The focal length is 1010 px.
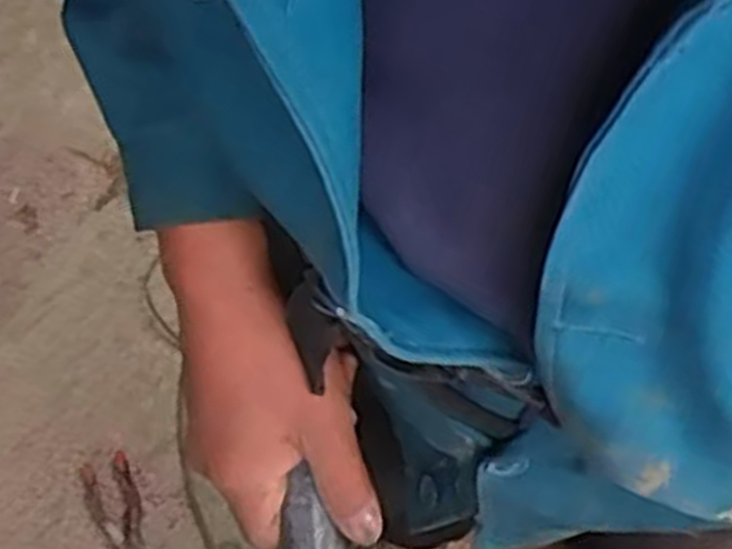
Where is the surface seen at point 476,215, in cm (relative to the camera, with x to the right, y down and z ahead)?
(3.3, -1.7, 29.6)

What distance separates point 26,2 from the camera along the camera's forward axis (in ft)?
5.66

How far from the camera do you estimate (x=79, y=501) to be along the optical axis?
1.41 m

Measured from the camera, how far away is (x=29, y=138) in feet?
5.42

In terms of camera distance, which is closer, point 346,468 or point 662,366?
point 662,366

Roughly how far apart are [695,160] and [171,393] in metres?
1.31

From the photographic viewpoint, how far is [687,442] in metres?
0.28

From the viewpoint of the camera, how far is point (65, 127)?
1.65 metres

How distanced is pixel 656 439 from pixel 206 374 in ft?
0.82

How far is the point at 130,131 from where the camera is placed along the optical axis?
48.6 cm

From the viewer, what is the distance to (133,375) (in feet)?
4.87

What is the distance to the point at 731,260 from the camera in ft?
0.78

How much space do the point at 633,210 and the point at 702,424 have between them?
0.07 metres

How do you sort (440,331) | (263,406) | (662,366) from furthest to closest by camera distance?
(263,406)
(440,331)
(662,366)

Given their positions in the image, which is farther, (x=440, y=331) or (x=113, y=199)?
(x=113, y=199)

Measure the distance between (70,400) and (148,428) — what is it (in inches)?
4.83

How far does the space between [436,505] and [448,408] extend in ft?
0.36

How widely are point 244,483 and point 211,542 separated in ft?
3.11

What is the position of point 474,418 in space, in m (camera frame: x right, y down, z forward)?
(0.045, 0.060, 0.417)

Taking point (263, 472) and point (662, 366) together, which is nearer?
point (662, 366)

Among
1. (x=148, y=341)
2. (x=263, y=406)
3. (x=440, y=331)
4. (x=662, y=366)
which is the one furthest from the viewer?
(x=148, y=341)

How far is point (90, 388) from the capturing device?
4.841 ft

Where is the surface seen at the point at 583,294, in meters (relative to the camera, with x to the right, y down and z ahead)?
(0.058, 0.005, 0.264)
